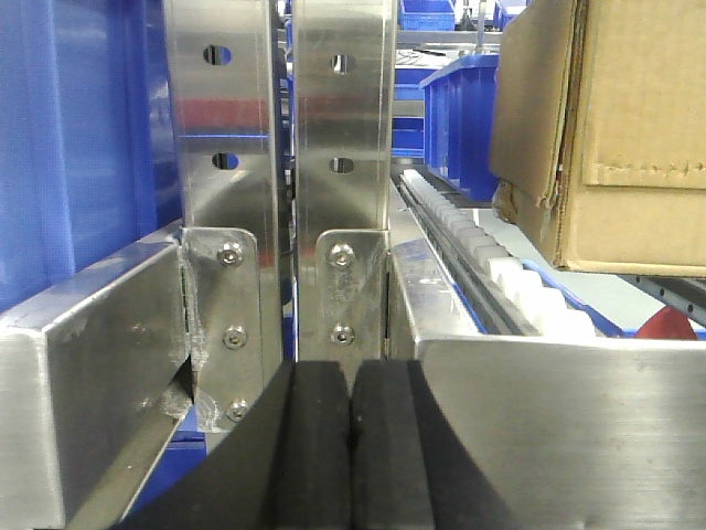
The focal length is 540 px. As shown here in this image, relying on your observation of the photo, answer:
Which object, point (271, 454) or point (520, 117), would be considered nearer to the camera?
point (271, 454)

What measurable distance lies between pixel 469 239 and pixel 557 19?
0.623ft

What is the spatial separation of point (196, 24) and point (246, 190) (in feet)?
0.255

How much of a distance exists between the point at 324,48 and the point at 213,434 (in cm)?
19.9

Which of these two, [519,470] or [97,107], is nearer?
[519,470]

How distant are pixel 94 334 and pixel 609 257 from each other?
0.266 m

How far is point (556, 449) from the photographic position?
0.163 meters

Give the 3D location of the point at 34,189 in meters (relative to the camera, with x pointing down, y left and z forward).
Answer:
(-0.020, 0.121, 0.218)

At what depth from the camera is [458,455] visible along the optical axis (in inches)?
3.04

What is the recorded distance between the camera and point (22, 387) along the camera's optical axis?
0.548 feet

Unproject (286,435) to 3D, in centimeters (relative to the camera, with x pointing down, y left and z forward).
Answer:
(3.0, 0.8, 8.3)

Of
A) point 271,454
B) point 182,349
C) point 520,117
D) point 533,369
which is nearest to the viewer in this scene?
point 271,454

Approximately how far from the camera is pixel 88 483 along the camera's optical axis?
0.614 feet

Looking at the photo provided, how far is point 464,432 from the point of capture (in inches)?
6.05

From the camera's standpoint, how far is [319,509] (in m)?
0.069

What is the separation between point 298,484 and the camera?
0.240ft

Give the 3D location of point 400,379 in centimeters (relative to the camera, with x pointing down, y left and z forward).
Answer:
(2.4, -1.1, 9.5)

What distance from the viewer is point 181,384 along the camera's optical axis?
0.284 meters

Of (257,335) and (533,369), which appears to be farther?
(257,335)

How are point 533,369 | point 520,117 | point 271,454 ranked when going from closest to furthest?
point 271,454 → point 533,369 → point 520,117

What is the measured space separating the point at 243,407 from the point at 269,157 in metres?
0.132

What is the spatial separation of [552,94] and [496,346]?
26.2 cm

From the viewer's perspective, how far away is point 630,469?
0.165m
